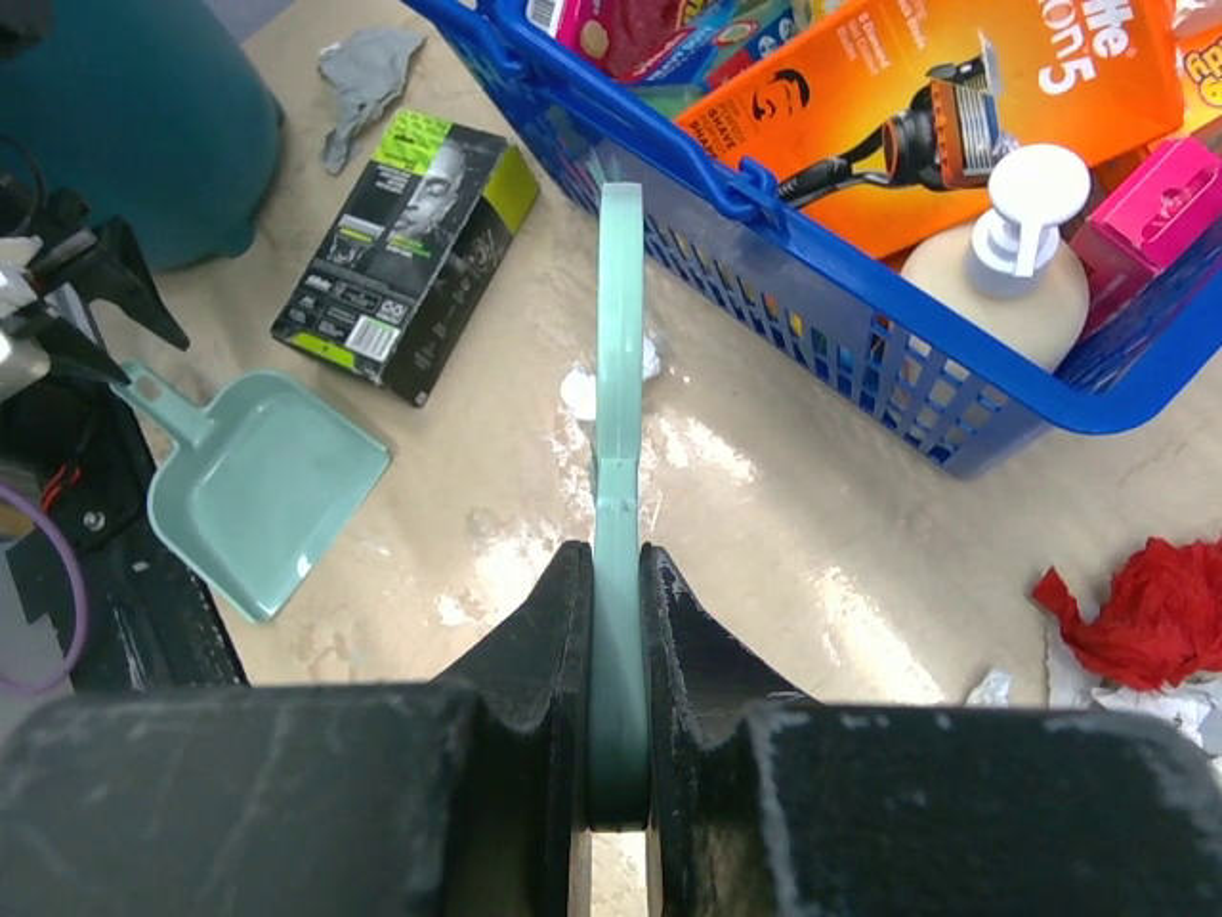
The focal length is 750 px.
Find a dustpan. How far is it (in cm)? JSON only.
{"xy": [270, 469], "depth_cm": 52.4}
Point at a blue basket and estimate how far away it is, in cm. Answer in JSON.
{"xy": [816, 297], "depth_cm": 31.2}
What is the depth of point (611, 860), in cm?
40.2
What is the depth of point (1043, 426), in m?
0.269
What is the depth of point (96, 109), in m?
0.449
